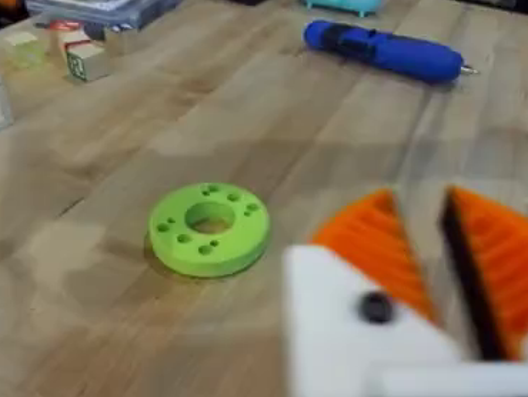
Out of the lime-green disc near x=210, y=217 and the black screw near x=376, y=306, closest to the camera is the black screw.
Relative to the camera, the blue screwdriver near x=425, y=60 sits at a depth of 62.3 centimetres.
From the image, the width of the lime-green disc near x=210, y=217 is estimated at 8.7 centimetres.
